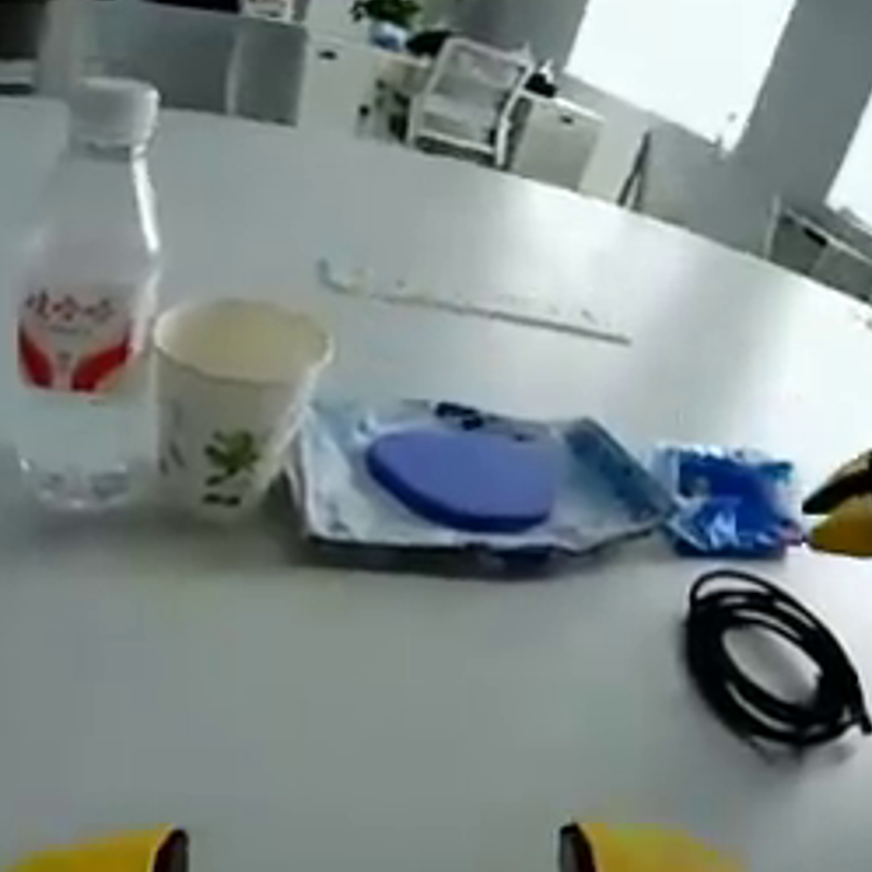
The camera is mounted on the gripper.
Prompt: If the blue packet at (740, 506) and the paper cup at (239, 358) swapped places, would the blue packet at (740, 506) end up farther right in the picture?
(A) no (B) yes
Response: (A) no

Prompt: With the gripper at the image centre, which of its sides is less likely to bump the blue packet at (740, 506), right or left?
(A) left (B) right
Response: (A) left

Prompt: If the arm drove the camera straight at either of the blue packet at (740, 506) or the paper cup at (239, 358) at the same speed, which would leave less time to stop before impact?
(A) the blue packet (B) the paper cup
Response: (B) the paper cup

Prompt: A card covers exactly one half of the image, right or left. Which half must it be if the paper cup at (239, 358) is hidden?
(A) left (B) right
Response: (A) left

